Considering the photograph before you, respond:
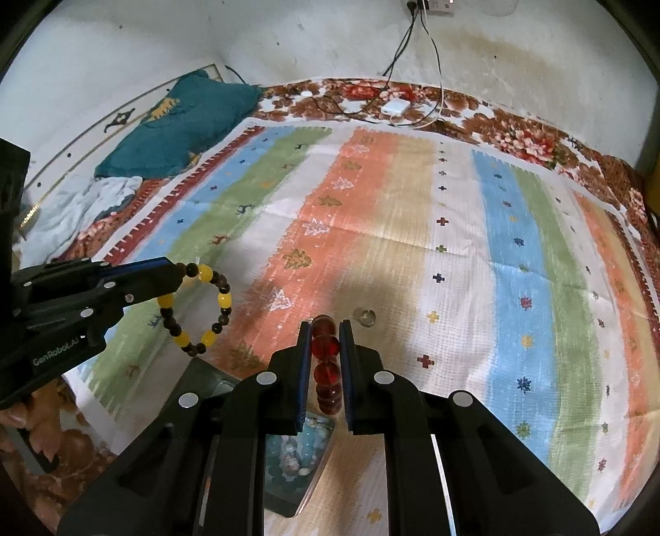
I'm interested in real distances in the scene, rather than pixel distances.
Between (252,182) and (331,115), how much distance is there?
16.58 inches

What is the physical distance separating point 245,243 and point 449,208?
0.35 meters

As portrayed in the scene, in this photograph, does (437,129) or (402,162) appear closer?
(402,162)

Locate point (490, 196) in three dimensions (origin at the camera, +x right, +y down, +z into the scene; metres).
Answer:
(0.328, -0.150, 0.423)

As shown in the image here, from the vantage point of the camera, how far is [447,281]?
0.31m

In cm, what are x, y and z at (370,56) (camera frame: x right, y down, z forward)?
(16.1, -83.0, 71.6)

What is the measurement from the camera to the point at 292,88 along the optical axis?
33.63 inches

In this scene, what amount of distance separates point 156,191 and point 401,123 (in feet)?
2.38

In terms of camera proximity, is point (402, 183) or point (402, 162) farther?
point (402, 162)

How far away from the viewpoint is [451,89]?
26.79 inches

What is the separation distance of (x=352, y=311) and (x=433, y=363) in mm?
113

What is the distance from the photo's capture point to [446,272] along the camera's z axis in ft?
1.05

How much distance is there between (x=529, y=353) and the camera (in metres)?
0.23

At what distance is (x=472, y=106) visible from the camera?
2.104ft

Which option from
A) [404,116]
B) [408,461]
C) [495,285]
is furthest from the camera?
[404,116]

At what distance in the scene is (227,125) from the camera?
690 mm

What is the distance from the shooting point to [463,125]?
0.62m
